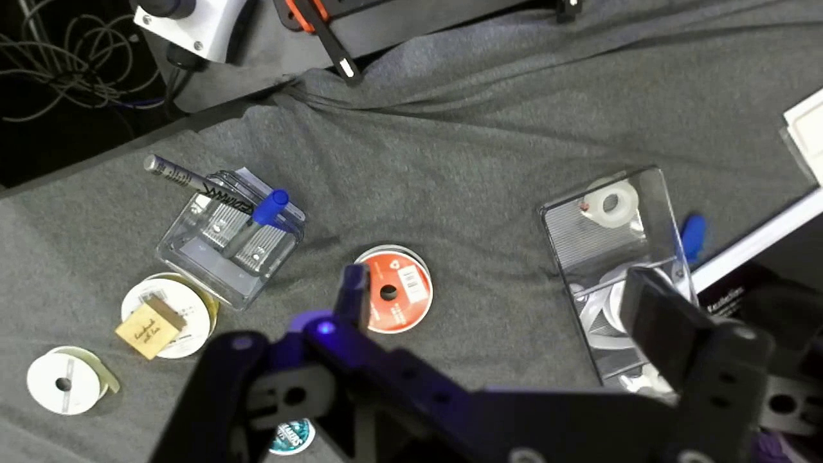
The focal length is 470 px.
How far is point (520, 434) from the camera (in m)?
0.074
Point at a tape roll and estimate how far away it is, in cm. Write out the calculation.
Pixel: (615, 197)
Opposite edges: (586, 216), (638, 196)
Size in pixels = sqrt((638 - 586)^2 + (216 - 196)^2) = 56 px
Physical size: about 6.0 cm
Distance from the camera = focal length * physical size / size in pixels = 470 * 6.0 / 56 = 50.4 cm
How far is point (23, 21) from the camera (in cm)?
107.7
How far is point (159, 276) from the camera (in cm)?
53.6
